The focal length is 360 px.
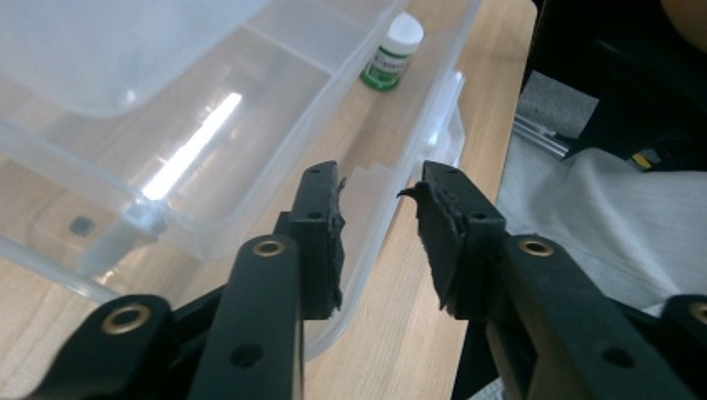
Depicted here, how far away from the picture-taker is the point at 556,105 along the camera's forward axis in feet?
4.560

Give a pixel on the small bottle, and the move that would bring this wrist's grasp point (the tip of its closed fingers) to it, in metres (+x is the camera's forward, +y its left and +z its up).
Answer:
[389,54], offset (0.194, -0.025, 0.117)

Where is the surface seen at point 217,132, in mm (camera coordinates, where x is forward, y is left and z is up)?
(269, 101, 50)

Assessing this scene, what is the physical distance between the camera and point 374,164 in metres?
0.293

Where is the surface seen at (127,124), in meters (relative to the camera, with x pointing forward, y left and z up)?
(0.255, 0.160, 0.054)

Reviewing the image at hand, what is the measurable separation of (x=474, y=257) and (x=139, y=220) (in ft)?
0.715

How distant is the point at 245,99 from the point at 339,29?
133 mm

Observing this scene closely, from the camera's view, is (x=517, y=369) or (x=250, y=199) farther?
(x=250, y=199)

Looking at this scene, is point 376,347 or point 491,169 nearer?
point 376,347

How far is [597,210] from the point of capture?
0.295 m

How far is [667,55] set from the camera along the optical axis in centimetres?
39.9

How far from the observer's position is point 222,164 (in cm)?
25.8

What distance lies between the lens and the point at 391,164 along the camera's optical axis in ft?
0.972

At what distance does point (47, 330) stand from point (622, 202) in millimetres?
407

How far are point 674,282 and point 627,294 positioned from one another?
0.107 ft

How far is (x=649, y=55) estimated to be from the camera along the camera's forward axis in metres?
0.393

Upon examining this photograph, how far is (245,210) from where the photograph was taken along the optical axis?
24.6 cm
